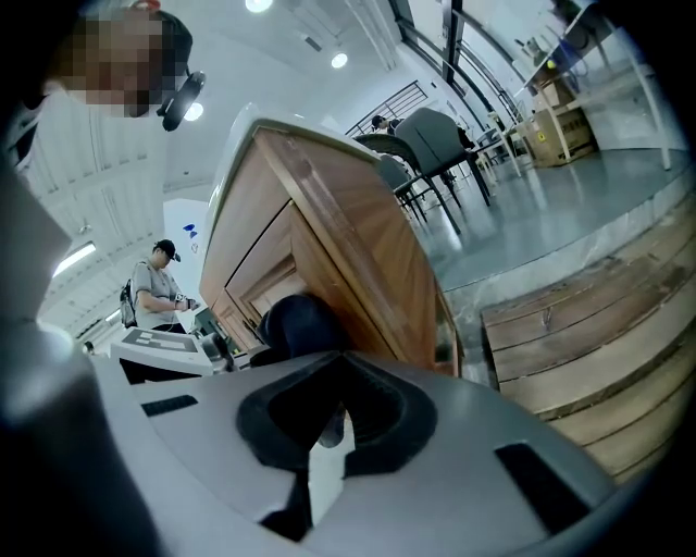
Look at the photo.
<question>Note to self: check how much farther the spot at pixel (457, 287) is from the camera than the spot at pixel (235, 289). Use a full sentence.</question>
<answer>The extra depth of the spot at pixel (457, 287) over the spot at pixel (235, 289) is 7.8 inches.</answer>
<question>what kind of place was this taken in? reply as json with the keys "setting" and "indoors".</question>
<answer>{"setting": "large bright room with a white ceiling", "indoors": true}</answer>
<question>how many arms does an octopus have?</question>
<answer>an octopus has eight arms.</answer>
<question>Along the viewing direction, how far away is the point @ (296, 325)? Use a full sentence.</question>
<answer>The depth of the point @ (296, 325) is 6.1 inches.</answer>
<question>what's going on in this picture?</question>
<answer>it's a tilted fisheye view past a gray gripper toward a wooden cabinet in a bright room, with a few people, some chairs and wooden steps around.</answer>
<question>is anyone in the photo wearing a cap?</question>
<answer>yes, a dark one</answer>
